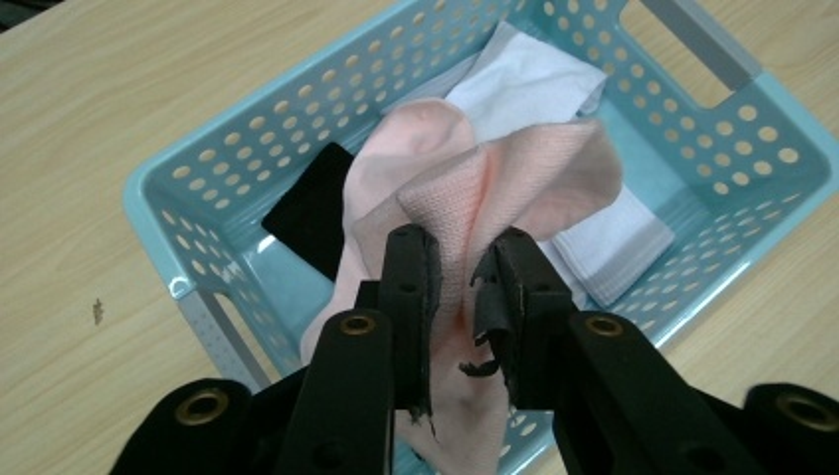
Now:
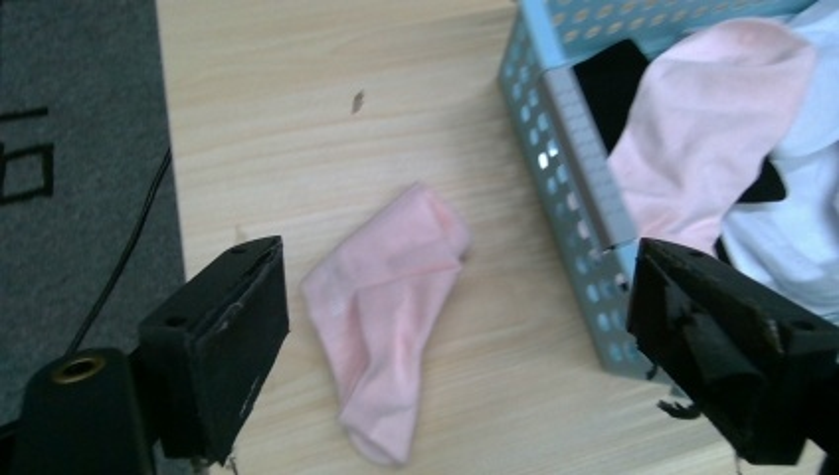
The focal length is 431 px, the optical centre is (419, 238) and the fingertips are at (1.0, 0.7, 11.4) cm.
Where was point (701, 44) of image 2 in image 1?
[389, 131]
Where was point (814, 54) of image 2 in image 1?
[470, 128]
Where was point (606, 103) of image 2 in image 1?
[321, 226]
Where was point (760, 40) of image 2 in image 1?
[433, 114]
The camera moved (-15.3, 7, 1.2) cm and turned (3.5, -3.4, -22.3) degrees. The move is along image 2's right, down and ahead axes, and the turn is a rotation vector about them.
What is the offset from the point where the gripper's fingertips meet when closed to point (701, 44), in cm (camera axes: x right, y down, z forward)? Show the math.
In image 1: (389, 131)
Lens distortion: small
With the camera's turn undone = (389, 131) rotated by (-3.5, 3.4, 22.3) degrees = (451, 159)
Shift in x = 451 - 701 = -250 px
Pixels from centre = 451 - 419 = 32 px
Depth = (focal length * move right - pixels from centre * move ahead) / shift = (431 * (-15.3) - 32 * 1.2) / (-250) = (-6594.3 - 38.4) / (-250) = -6632.7 / (-250) = 26.5 cm
Right of the camera ≈ 17.5 cm
Down from the camera ≈ -12.0 cm
From the fingertips = (right, down, depth) - fingertips = (17.5, -12.0, 26.5) - (1.0, 0.7, 11.4) = (16.5, -12.7, 15.1) cm
If I closed now, would that point be between the fingertips? no
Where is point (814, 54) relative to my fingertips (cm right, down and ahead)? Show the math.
In image 1: (470, 128)
Lens distortion: small
With the camera's turn undone = (470, 128) rotated by (-3.5, 3.4, 22.3) degrees = (528, 186)
Shift in x = 528 - 814 = -286 px
Pixels from centre = 528 - 419 = 109 px
Depth = (focal length * move right - pixels from centre * move ahead) / shift = (431 * (-15.3) - 109 * 1.2) / (-286) = (-6594.3 - 130.8) / (-286) = -6725.1 / (-286) = 23.5 cm
Right of the camera ≈ 21.7 cm
Down from the camera ≈ -10.1 cm
From the fingertips = (right, down, depth) - fingertips = (21.7, -10.1, 23.5) - (1.0, 0.7, 11.4) = (20.7, -10.8, 12.1) cm
If I closed now, would that point be between the fingertips? no
